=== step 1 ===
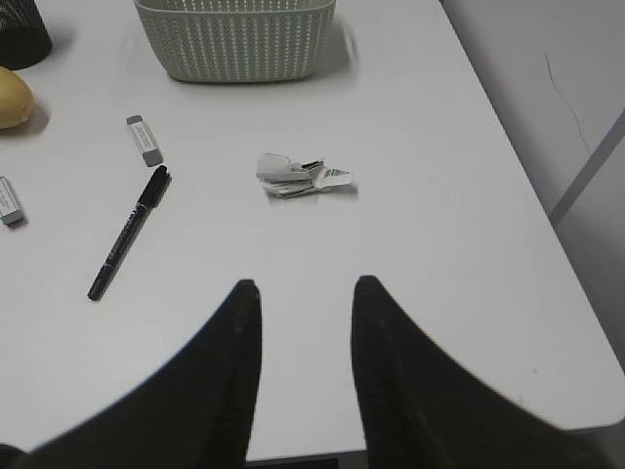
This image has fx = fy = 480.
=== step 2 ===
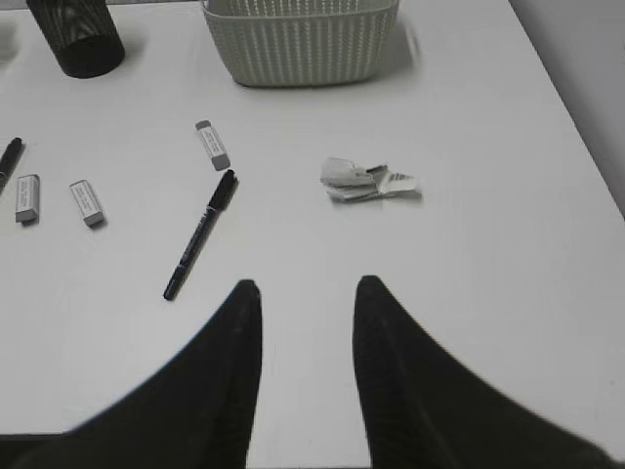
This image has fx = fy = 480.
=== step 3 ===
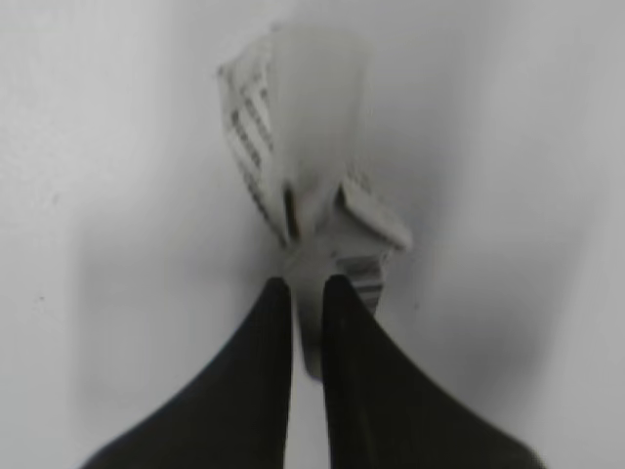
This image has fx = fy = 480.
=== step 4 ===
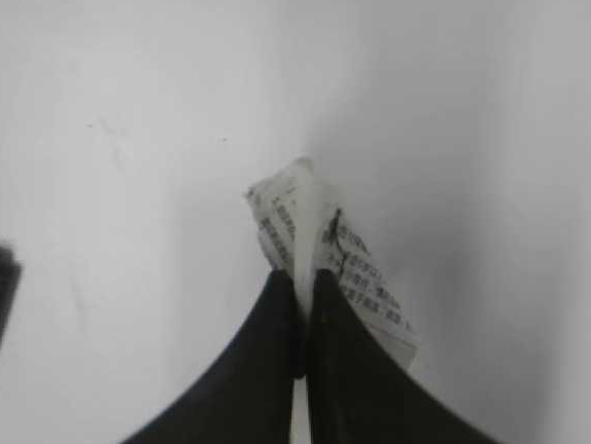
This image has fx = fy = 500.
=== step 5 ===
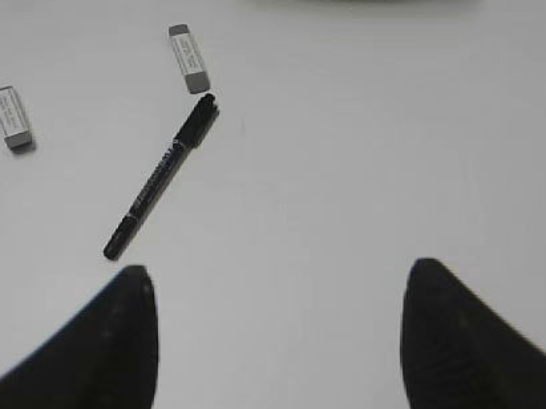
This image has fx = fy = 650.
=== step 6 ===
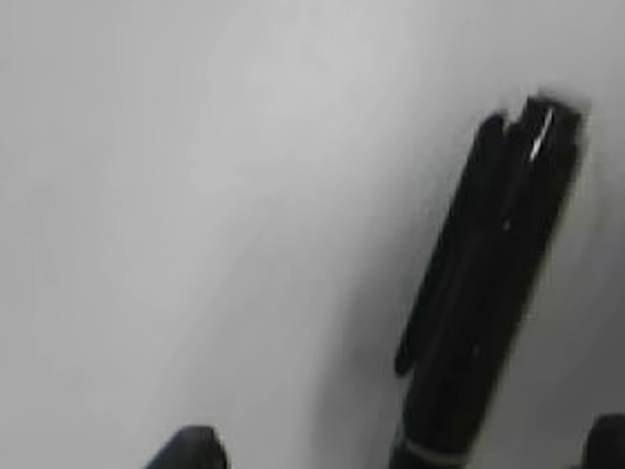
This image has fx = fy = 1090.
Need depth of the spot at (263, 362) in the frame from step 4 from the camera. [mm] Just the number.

81

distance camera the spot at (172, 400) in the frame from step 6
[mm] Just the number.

141

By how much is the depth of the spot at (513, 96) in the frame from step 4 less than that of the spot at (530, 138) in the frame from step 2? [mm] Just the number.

302

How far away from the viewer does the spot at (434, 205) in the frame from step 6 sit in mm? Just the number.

129

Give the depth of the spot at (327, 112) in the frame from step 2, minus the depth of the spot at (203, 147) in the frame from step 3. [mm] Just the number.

382

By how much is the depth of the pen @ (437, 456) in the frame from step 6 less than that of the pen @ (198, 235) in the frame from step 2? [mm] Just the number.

262

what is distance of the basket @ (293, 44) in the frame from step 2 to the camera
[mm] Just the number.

467

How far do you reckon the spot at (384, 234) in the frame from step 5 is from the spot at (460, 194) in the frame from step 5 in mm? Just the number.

57

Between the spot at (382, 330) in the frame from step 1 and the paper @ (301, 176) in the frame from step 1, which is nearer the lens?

spot at (382, 330) in the frame from step 1

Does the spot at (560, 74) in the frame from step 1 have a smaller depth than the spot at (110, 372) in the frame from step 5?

no

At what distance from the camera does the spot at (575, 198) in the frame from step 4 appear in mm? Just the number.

169

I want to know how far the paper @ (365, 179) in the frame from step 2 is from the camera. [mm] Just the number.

408

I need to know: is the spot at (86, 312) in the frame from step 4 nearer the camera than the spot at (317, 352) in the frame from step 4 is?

no

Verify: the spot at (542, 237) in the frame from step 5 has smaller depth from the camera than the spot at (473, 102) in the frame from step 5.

yes

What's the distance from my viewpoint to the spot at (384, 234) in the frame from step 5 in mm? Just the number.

381

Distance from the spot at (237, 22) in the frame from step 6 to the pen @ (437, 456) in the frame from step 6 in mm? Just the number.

58

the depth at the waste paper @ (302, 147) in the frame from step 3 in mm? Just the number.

114

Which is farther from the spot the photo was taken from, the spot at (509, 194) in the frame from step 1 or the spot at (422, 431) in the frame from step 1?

spot at (509, 194) in the frame from step 1

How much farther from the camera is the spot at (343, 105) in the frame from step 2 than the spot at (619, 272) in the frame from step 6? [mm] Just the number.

371

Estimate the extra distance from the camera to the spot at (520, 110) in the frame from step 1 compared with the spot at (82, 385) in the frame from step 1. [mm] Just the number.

180

